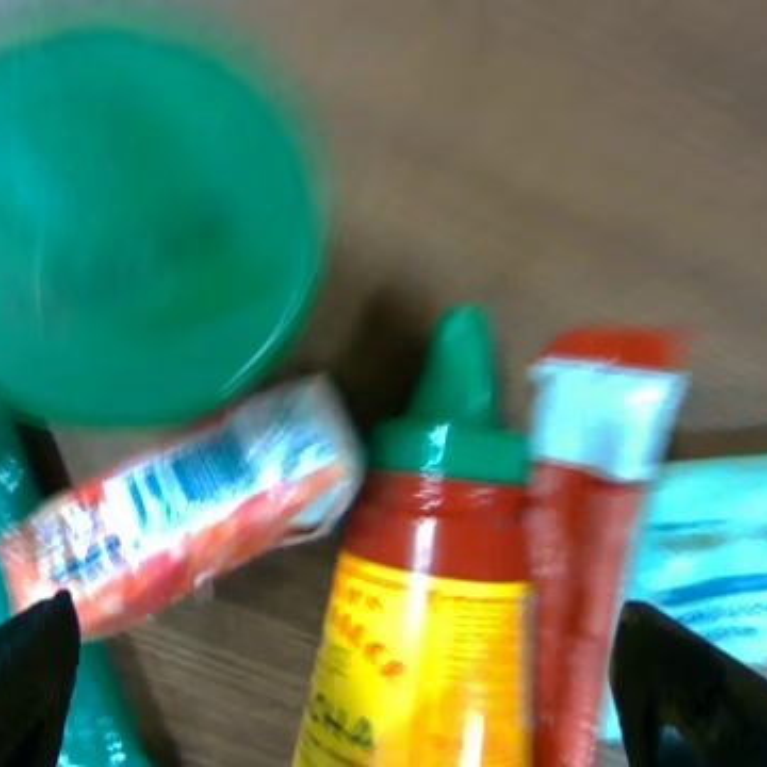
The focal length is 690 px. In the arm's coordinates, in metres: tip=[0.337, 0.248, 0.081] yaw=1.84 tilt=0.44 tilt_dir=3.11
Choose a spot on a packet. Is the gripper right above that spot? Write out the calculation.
Packet: pixel (239, 491)
Where the gripper would land: (313, 548)
Gap right in the picture ≈ -0.014 m
Gap up in the picture ≈ 0.013 m
Picture right, in the arm's axes = (cos(yaw), sin(yaw)) = (cos(1.84), sin(1.84)) = (-0.266, 0.964)
Picture up, in the arm's axes = (-sin(yaw), cos(yaw)) = (-0.964, -0.266)
Move = gap right · picture right + gap up · picture up = -0.014 · (-0.266, 0.964) + 0.013 · (-0.964, -0.266) = (-0.009, -0.017) m
New position = tip + move = (0.337, 0.248) + (-0.009, -0.017) = (0.328, 0.231) m
Length of the move = √((-0.009)² + (-0.017)²) = 0.019 m
Lined up (within 0.02 m)? 0.019 < 0.02, so yes
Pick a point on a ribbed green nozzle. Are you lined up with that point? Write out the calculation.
Ribbed green nozzle: pixel (448, 439)
Where the gripper would land: (313, 548)
Gap right in the picture ≈ 0.032 m
Gap up in the picture ≈ 0.021 m
Picture right, in the arm's axes = (cos(yaw), sin(yaw)) = (cos(1.84), sin(1.84)) = (-0.266, 0.964)
Picture up, in the arm's axes = (-sin(yaw), cos(yaw)) = (-0.964, -0.266)
Move = gap right · picture right + gap up · picture up = 0.032 · (-0.266, 0.964) + 0.021 · (-0.964, -0.266) = (-0.029, 0.025) m
New position = tip + move = (0.337, 0.248) + (-0.029, 0.025) = (0.308, 0.273) m
Length of the move = √((-0.029)² + 0.025²) = 0.038 m
Lined up (within 0.02 m)? 0.038 ≥ 0.02, so no
